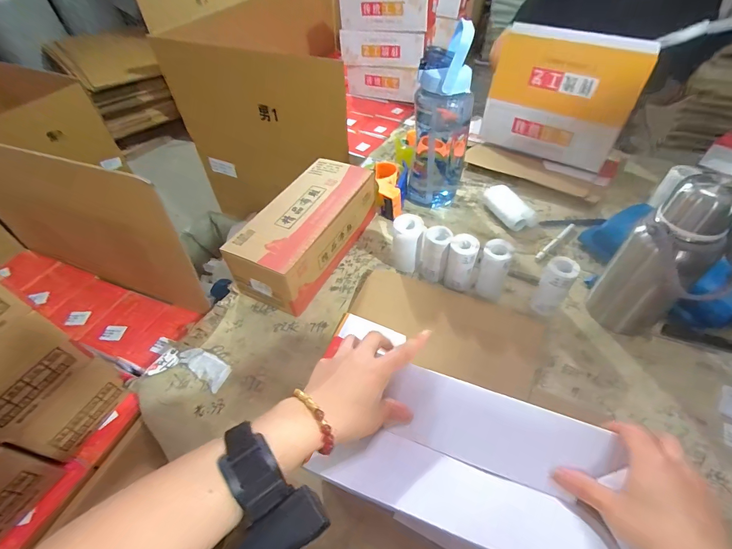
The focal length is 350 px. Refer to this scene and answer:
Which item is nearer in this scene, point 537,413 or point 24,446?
point 537,413

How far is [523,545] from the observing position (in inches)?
11.78

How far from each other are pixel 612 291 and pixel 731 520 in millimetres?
297

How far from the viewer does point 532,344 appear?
0.544m

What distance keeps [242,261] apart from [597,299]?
575mm

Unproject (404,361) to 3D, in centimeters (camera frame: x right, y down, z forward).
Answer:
(3.8, 8.7, 35.5)

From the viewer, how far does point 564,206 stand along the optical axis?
0.772m

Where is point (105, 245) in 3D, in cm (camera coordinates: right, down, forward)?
(-57.7, -6.4, 78.4)

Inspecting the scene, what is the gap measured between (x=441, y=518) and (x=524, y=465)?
0.313 ft

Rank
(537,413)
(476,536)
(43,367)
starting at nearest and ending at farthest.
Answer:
(476,536), (537,413), (43,367)

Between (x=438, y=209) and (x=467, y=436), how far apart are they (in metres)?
0.549

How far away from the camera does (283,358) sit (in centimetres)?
55.5

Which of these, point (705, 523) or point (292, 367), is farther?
point (292, 367)

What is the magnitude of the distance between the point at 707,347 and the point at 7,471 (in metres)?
0.995

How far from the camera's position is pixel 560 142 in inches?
33.88

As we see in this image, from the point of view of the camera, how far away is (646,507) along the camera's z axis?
0.265 metres

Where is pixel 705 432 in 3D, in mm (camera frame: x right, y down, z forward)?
(448, 208, 468)

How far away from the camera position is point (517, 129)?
0.900 meters

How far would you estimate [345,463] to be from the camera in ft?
1.081

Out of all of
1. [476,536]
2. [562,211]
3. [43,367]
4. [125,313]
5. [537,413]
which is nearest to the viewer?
[476,536]

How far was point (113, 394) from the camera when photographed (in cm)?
55.2

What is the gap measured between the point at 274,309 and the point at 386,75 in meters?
1.245

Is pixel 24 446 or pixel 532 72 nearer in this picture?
pixel 24 446
